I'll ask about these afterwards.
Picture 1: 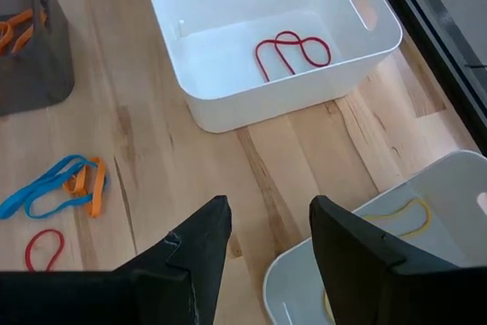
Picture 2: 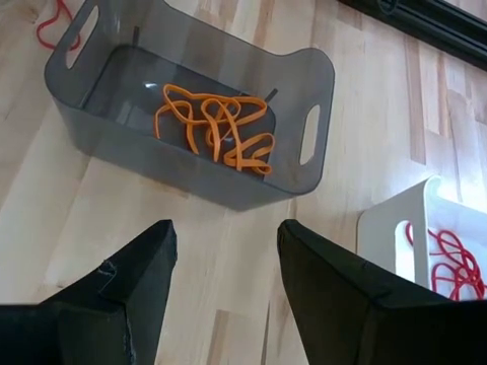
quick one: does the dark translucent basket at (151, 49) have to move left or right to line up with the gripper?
right
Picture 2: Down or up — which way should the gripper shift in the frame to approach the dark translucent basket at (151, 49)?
up
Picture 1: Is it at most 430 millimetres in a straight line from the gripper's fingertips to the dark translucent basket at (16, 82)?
yes
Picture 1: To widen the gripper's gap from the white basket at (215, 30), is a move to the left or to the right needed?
right
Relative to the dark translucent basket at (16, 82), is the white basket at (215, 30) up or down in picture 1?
up
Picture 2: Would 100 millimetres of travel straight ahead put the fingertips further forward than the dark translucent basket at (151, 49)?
no
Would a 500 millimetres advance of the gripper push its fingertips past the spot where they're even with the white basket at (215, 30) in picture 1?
yes
